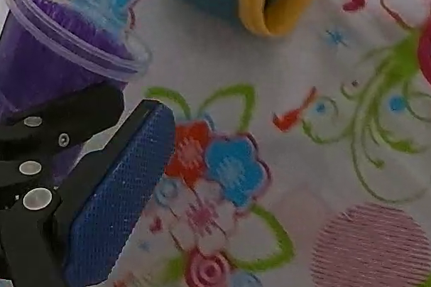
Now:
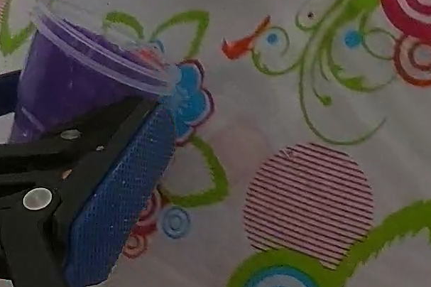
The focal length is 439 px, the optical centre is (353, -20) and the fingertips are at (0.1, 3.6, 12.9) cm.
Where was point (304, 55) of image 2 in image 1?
[353, 123]
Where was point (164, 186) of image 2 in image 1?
[231, 253]
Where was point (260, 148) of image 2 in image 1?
[321, 212]
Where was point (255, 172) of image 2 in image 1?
[319, 234]
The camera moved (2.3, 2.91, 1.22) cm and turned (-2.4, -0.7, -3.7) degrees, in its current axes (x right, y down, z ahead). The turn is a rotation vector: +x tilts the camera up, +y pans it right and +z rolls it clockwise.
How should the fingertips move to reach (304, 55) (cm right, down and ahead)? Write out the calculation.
In image 1: (353, 123)
Lens distortion: too large to triangulate
Estimated depth ≈ 21.7 cm
Right of the camera = (x - centre x) * depth / focal length = (304 - 353) * 21.7 / 439 = -2.4 cm
Down from the camera = (y - centre y) * depth / focal length = (55 - (-20)) * 21.7 / 439 = 3.7 cm
From the fingertips = (right, down, depth) - fingertips = (-2.4, 3.7, 21.7) - (0.1, 3.6, 12.9) = (-2.5, 0.1, 8.8) cm
Would the fingertips close on that exact spot? no
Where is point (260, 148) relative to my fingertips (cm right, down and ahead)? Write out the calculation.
In image 1: (321, 212)
Lens distortion: large, but it mostly cancels out here
With the camera's turn undone = (321, 212) rotated by (2.4, 0.7, 3.7) degrees = (313, 186)
Disparity in x = 313 - 260 = 53 px
Pixels from centre = 313 - 353 = -40 px
Depth = (focal length * move right - pixels from centre * move ahead) / disparity = (439 * 2.3 - (-40) * 1.22) / 53 = (1009.7 - (-48.8)) / 53 = 1058.5 / 53 = 20.0 cm
Right of the camera ≈ -4.5 cm
Down from the camera ≈ 8.2 cm
From the fingertips = (right, down, depth) - fingertips = (-4.5, 8.2, 20.0) - (0.1, 3.6, 12.9) = (-4.6, 4.6, 7.1) cm
Would the fingertips close on that exact spot? no
